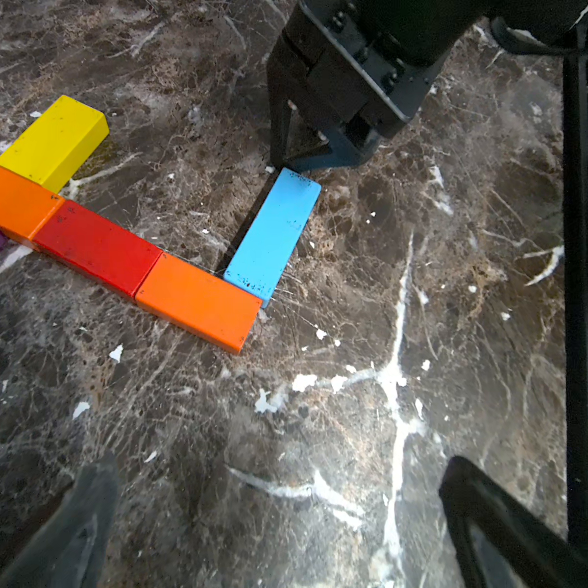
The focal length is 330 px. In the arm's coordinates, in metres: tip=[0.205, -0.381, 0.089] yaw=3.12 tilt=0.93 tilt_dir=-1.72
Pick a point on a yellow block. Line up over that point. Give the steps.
Yellow block: at (64, 135)
Where the gripper would land: (249, 465)
Offset right in the image: about -0.117 m
Offset up in the image: about 0.167 m
Image right, in the arm's axes = (cos(yaw), sin(yaw)) = (cos(3.12), sin(3.12)) = (-1.000, 0.022)
Image up, in the arm's axes = (-sin(yaw), cos(yaw)) = (-0.022, -1.000)
Move = offset right * image right + offset up * image up = -0.117 * (-1.000, 0.022) + 0.167 * (-0.022, -1.000) = (0.113, -0.170) m
Goal = tip + move = (0.205, -0.381) + (0.113, -0.170) = (0.318, -0.551) m
Length of the move = sqrt(0.113^2 + (-0.170)^2) = 0.204 m
Lined up before the move (within 0.02 m)? 0.204 >= 0.02, so no
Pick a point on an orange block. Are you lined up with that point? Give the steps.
Orange block: at (192, 299)
Where the gripper would land: (249, 465)
Offset right in the image: about -0.033 m
Offset up in the image: about 0.073 m
Image right, in the arm's axes = (cos(yaw), sin(yaw)) = (cos(3.12), sin(3.12)) = (-1.000, 0.022)
Image up, in the arm's axes = (-sin(yaw), cos(yaw)) = (-0.022, -1.000)
Move = offset right * image right + offset up * image up = -0.033 * (-1.000, 0.022) + 0.073 * (-0.022, -1.000) = (0.031, -0.074) m
Goal = tip + move = (0.205, -0.381) + (0.031, -0.074) = (0.236, -0.455) m
Length of the move = sqrt(0.031^2 + (-0.074)^2) = 0.080 m
Lined up (within 0.02 m)? 0.080 >= 0.02, so no
